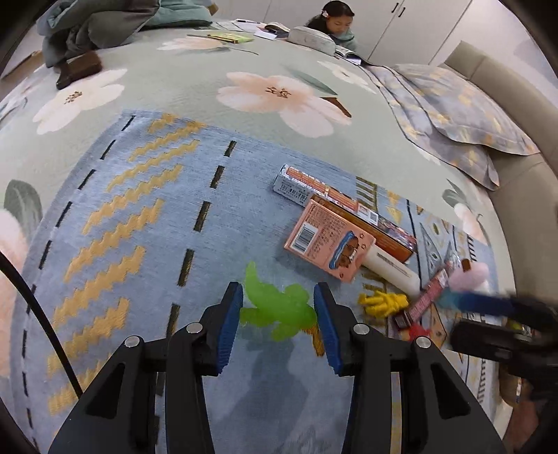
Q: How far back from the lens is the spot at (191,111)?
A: The z-distance from the camera to the spot at (191,111) is 20.4 cm.
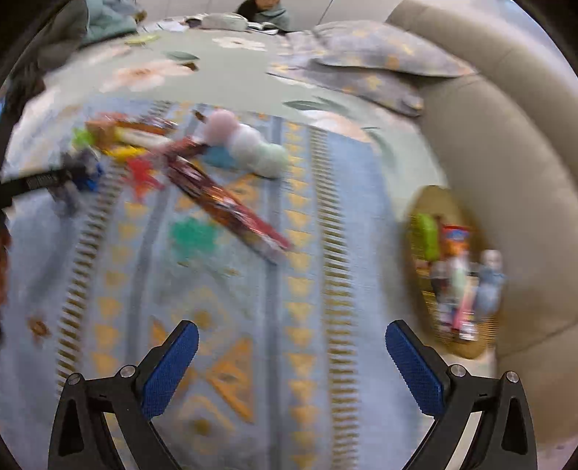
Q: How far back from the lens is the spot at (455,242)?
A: The z-distance from the camera to the spot at (455,242) is 25.3 cm.
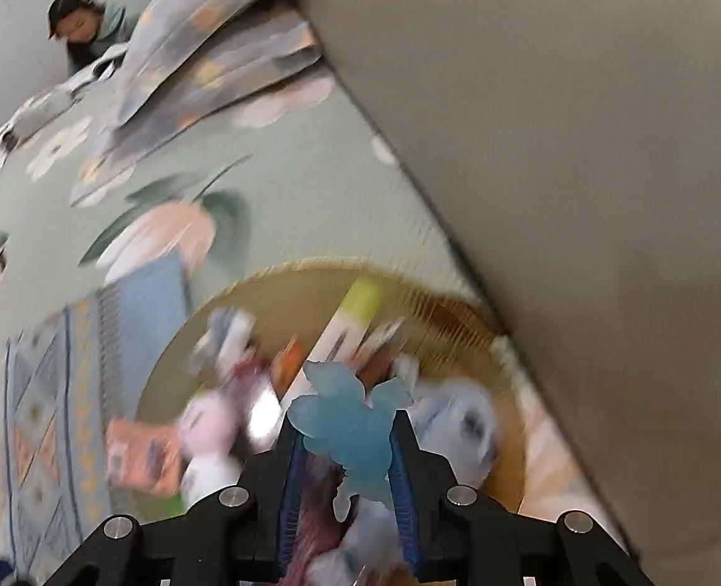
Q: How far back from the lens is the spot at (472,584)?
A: The z-distance from the camera to the spot at (472,584) is 5.2 cm.
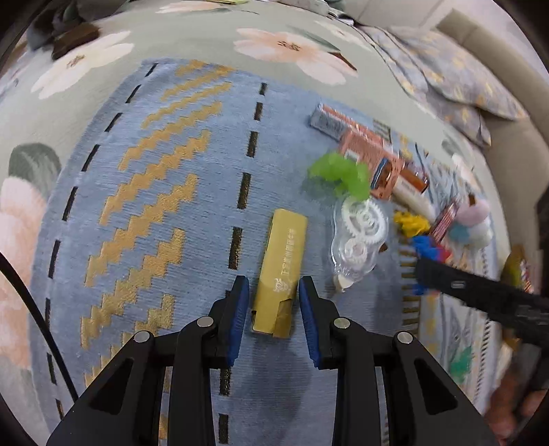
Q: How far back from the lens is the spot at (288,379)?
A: The z-distance from the camera to the spot at (288,379) is 10.4 cm.
